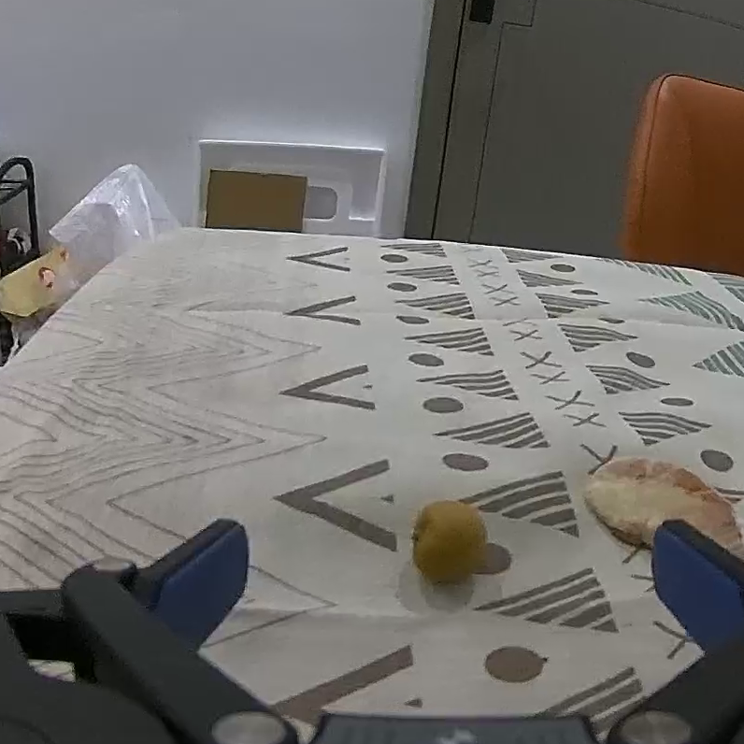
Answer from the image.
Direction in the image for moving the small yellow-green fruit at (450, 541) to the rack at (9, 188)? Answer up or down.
up

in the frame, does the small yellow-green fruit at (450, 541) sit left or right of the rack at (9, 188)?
right

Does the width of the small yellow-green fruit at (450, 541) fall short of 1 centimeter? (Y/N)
N

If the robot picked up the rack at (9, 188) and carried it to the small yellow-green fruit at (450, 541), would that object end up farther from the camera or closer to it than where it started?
closer

